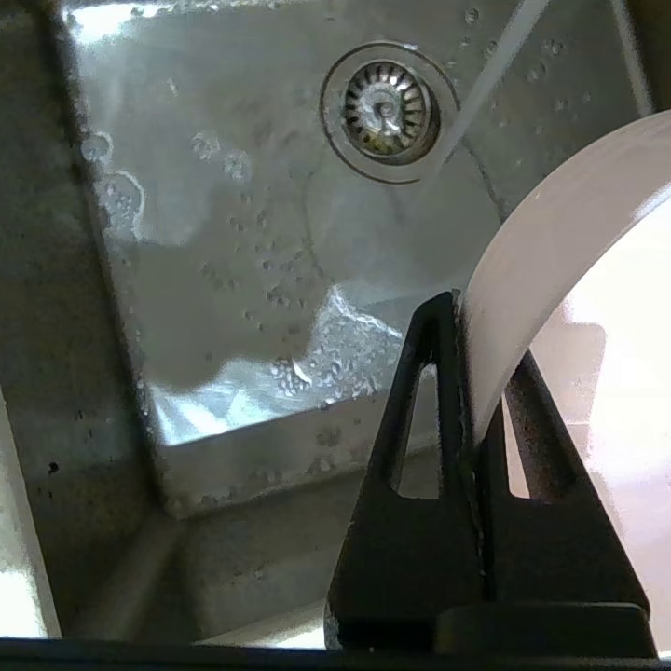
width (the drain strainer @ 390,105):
0.10 m
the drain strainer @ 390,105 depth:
0.50 m
